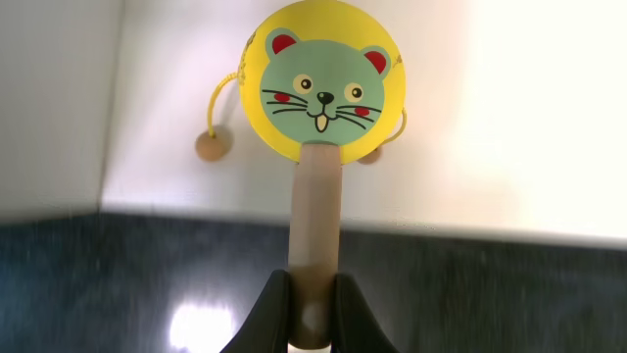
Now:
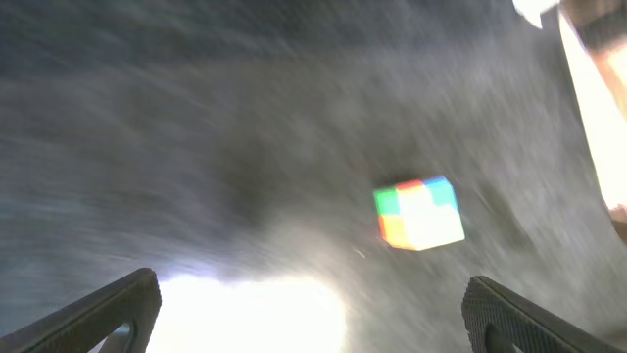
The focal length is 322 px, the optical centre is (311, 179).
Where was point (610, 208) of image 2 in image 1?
out of view
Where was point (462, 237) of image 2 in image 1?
out of view
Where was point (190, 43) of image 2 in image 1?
[363, 236]
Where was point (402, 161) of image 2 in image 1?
out of view
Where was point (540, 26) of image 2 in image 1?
out of view
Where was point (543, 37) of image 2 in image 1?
out of view
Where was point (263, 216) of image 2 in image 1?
out of view
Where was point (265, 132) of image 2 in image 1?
out of view
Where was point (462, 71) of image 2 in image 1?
out of view
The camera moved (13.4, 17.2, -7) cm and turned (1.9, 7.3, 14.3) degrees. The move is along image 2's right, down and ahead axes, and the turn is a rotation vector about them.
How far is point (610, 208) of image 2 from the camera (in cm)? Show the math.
In image 1: out of view, so can't triangulate
Depth by eye ~ 39.0 cm
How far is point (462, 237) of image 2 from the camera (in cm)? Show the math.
In image 1: out of view, so can't triangulate
Depth by eye ~ 33.7 cm
